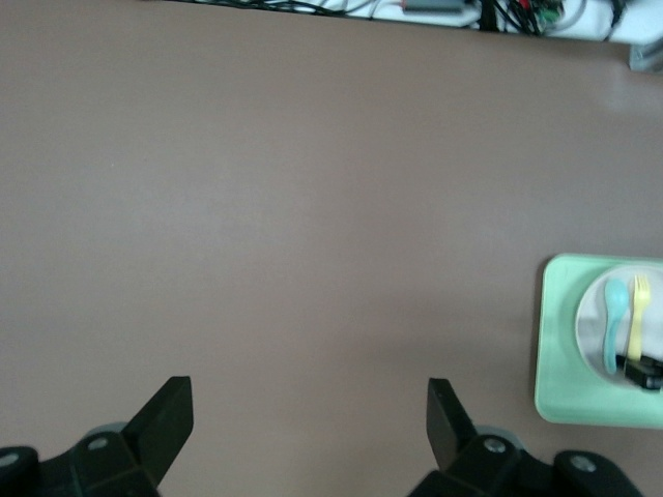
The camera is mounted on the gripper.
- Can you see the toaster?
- no
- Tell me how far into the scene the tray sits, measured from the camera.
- 63.9 centimeters
